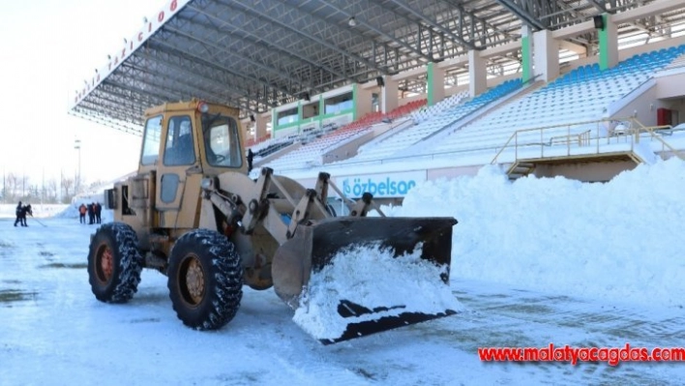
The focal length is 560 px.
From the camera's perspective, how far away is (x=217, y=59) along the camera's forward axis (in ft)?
120

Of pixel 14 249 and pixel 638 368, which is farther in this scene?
pixel 14 249

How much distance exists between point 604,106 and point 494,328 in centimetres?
1410

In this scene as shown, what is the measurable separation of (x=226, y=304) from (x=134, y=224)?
289 centimetres

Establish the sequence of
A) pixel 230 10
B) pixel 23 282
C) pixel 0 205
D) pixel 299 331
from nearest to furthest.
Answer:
pixel 299 331 < pixel 23 282 < pixel 230 10 < pixel 0 205

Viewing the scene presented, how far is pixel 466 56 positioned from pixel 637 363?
85.8 feet

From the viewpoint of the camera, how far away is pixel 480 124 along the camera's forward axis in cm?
2244

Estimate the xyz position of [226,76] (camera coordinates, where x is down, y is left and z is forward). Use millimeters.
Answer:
(-8650, 8614, 42062)

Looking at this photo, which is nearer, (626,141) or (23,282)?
(23,282)

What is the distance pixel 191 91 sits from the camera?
4484 cm

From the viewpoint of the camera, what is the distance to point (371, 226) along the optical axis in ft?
18.0

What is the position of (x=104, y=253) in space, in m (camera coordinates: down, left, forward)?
(0.82, 3.20, 7.60)

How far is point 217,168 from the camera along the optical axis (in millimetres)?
6852

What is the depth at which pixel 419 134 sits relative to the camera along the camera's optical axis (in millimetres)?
24984

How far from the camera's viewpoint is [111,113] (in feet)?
187

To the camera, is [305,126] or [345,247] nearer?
[345,247]

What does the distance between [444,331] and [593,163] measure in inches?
337

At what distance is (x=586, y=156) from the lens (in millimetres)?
12234

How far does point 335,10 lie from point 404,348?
25039 mm

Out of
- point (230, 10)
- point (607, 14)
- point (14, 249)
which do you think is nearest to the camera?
point (14, 249)

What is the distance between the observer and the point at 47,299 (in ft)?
25.5

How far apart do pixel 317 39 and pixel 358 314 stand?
1034 inches

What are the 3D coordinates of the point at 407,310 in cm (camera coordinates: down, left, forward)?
(114, -64, 550)
